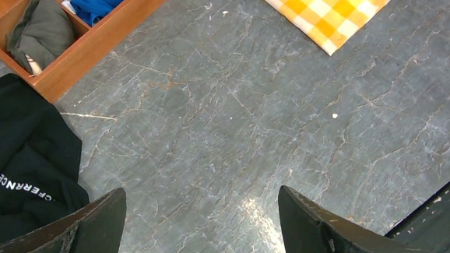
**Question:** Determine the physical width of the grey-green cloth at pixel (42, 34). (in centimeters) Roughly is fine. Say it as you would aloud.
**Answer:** eight centimetres

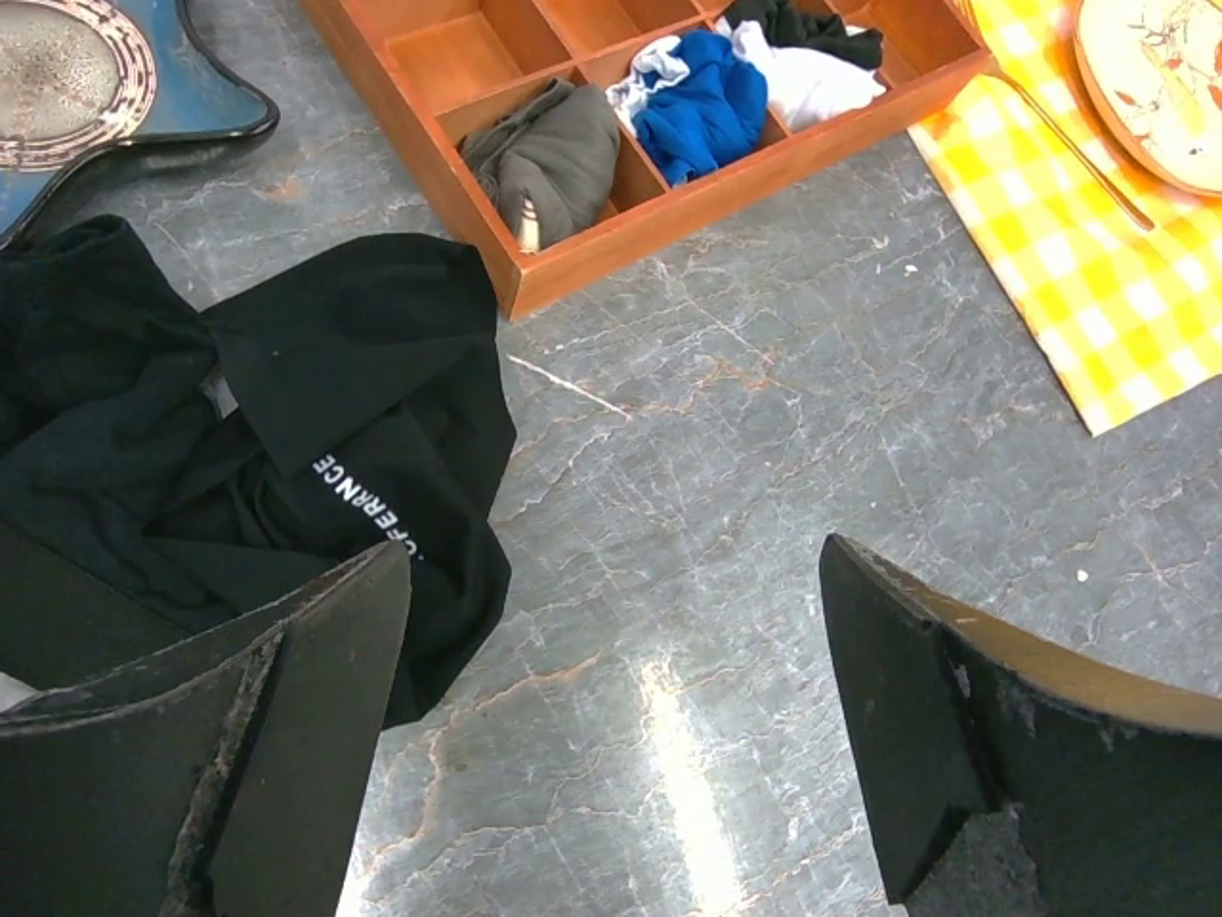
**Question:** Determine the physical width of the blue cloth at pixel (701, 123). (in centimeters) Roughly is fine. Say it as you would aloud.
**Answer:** six centimetres

